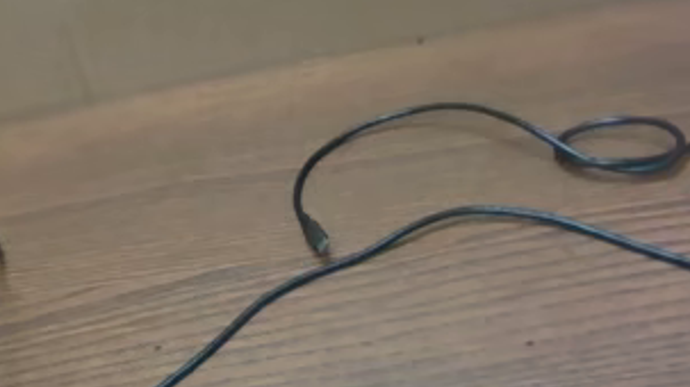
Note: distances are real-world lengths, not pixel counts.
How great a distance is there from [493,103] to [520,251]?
0.520 feet

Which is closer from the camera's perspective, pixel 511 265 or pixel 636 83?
pixel 511 265

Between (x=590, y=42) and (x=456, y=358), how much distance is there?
0.335m

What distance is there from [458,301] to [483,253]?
40 mm

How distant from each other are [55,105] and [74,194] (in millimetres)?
156

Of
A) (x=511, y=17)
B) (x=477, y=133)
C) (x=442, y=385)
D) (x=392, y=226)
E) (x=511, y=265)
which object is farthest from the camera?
(x=511, y=17)

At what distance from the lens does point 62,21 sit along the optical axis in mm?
606

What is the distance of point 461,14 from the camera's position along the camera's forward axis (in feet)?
2.152

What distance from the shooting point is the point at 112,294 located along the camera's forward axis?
1.465 ft

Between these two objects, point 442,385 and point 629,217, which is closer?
point 442,385

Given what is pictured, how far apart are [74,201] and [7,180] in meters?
0.080

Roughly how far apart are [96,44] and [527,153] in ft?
1.199

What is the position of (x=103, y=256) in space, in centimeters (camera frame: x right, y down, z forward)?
(-16.1, 4.2, 47.6)

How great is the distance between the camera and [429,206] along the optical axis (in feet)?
1.587

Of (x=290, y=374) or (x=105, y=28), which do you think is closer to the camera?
(x=290, y=374)

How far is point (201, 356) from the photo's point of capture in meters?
0.397

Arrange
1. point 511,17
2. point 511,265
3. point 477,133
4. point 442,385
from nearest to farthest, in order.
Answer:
point 442,385
point 511,265
point 477,133
point 511,17

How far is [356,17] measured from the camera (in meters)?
0.643

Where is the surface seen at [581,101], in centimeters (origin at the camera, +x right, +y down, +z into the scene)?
(16.0, -6.5, 55.8)

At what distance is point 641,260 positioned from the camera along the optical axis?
0.430 m

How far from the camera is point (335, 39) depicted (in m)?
0.653

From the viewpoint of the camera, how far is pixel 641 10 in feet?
2.147

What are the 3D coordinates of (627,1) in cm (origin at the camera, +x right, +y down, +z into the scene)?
(22.9, -16.1, 66.9)
